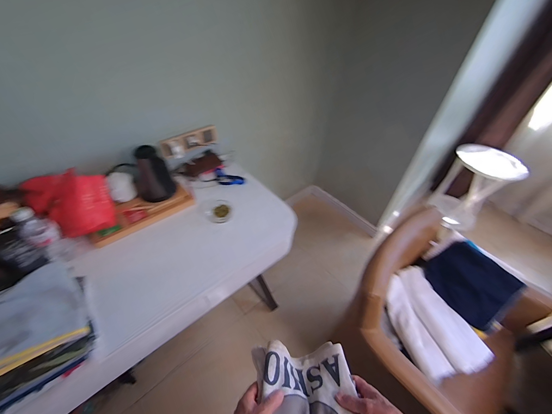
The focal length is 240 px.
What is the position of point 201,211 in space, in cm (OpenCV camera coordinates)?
(-29.9, 1.9, 98.6)

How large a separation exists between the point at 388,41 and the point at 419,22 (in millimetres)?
184

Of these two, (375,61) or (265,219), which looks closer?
(265,219)

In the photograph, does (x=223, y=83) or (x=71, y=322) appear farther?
(x=223, y=83)

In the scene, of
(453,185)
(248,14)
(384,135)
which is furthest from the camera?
(453,185)

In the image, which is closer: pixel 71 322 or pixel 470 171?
pixel 71 322

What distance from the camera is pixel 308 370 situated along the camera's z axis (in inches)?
22.72

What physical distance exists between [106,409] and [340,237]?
1585 millimetres

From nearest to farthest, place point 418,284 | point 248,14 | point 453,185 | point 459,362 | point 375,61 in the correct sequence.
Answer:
point 459,362 < point 418,284 < point 248,14 < point 375,61 < point 453,185

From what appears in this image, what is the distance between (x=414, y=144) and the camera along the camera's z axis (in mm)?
1617

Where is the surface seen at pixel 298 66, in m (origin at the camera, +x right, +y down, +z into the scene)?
(0.159, -0.982, 1.710)

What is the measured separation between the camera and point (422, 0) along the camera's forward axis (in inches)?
46.49

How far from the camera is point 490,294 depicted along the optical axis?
2.864 feet

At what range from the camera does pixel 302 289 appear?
1.559 m

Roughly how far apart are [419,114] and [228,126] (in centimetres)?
123.5

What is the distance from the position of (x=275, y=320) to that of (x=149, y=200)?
0.953 metres

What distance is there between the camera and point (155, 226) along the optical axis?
929mm

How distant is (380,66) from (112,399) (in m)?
2.277

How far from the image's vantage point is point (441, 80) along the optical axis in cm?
128.7

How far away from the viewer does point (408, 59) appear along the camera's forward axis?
1.372m

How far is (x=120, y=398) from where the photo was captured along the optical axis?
1134 mm

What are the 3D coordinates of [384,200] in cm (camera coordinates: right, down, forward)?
(81.4, -4.9, 183.8)

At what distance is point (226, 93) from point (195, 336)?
4.892 ft
